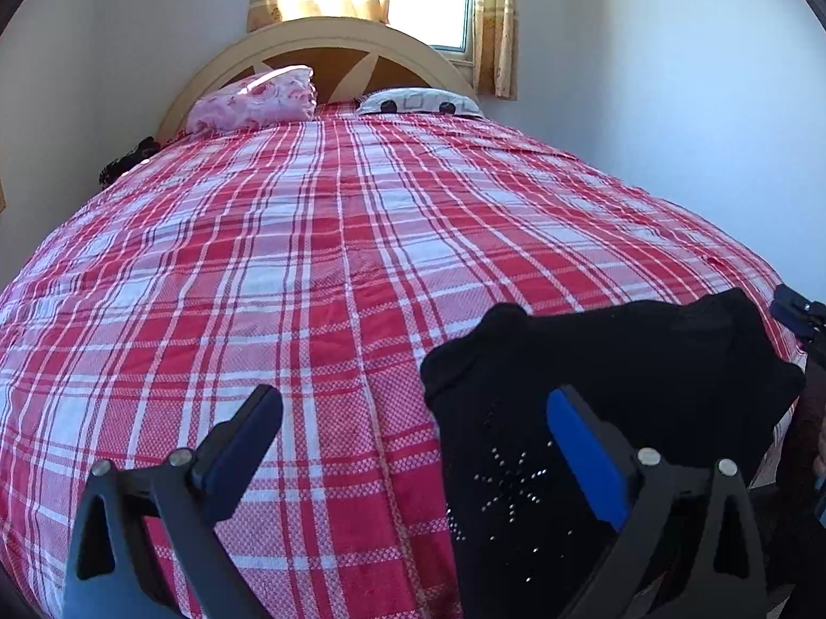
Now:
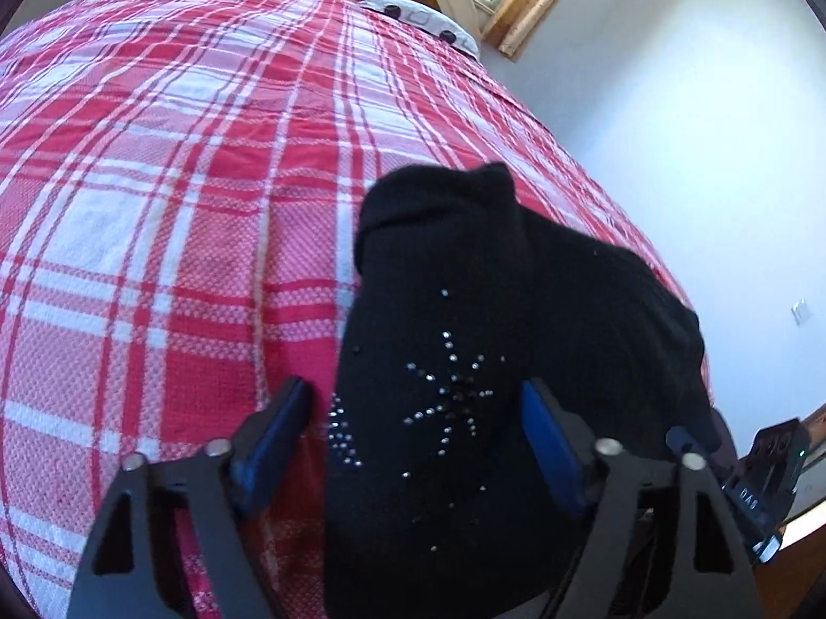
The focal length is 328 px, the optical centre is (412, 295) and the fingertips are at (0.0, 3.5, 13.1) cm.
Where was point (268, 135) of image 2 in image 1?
[342, 314]
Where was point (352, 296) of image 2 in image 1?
[440, 433]
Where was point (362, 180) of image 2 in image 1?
[428, 331]
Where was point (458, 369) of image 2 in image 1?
[508, 467]
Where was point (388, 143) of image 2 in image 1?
[438, 283]
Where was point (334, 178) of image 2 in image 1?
[407, 339]
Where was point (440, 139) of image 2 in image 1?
[478, 253]
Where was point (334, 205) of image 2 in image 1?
[414, 363]
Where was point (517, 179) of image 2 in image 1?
[552, 258]
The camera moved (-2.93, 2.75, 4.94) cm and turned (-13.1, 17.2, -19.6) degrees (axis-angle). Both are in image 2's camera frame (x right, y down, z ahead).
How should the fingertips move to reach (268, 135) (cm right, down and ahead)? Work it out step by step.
In image 1: (342, 314)
Lens distortion: too large to triangulate
Depth ≈ 16.8 cm
Right of the camera ≈ -8.8 cm
Down from the camera ≈ -9.7 cm
Offset = (right, down, depth) - fingertips = (-8.8, -9.7, 16.8) - (0.0, 3.5, 13.1) = (-8.8, -13.2, 3.7) cm
If I closed now, would that point be between the fingertips? no
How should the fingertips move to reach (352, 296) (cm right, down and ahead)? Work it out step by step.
In image 1: (440, 433)
Lens distortion: too large to triangulate
Depth ≈ 12.9 cm
Right of the camera = (x - centre x) * depth / focal length = (352 - 412) * 12.9 / 328 = -2.4 cm
Down from the camera = (y - centre y) * depth / focal length = (296 - 295) * 12.9 / 328 = 0.0 cm
Offset = (right, down, depth) - fingertips = (-2.4, 0.0, 12.9) - (0.0, 3.5, 13.1) = (-2.4, -3.5, -0.2) cm
If I closed now, would that point be between the fingertips? no
